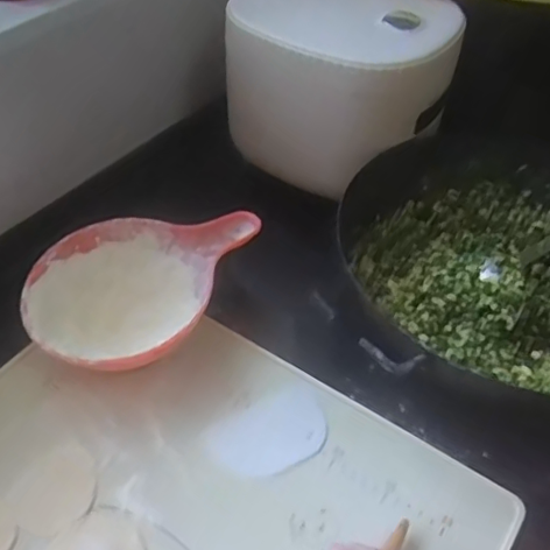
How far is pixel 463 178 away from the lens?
739mm

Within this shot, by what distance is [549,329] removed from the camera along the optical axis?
64.3 cm

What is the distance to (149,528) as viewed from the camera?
0.509 m

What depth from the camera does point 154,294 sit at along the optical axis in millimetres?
638

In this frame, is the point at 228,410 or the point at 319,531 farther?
the point at 228,410

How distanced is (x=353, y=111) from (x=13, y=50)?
37.4cm

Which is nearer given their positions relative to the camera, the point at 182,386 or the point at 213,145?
the point at 182,386

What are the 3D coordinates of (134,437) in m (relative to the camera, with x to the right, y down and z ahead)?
(-0.121, 0.139, 0.565)

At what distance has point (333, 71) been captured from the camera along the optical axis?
0.627m

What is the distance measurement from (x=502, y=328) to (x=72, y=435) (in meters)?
0.392

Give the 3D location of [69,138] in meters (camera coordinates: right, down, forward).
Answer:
(-0.244, -0.162, 0.771)

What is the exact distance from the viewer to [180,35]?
786mm

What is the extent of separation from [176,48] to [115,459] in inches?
19.54

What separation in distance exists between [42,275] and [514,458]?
0.449 meters

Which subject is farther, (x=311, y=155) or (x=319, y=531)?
(x=311, y=155)

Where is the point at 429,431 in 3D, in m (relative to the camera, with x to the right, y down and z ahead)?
(0.134, 0.136, 0.576)

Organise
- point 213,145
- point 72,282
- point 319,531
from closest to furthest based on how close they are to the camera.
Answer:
point 319,531 → point 72,282 → point 213,145

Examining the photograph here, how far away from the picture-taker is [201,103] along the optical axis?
83.4cm

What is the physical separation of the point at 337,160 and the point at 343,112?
0.070 meters

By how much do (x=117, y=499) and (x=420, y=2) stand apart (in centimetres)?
56.5

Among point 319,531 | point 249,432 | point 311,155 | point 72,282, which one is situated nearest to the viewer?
point 319,531

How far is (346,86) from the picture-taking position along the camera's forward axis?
637mm

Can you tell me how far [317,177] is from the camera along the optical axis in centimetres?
74.7
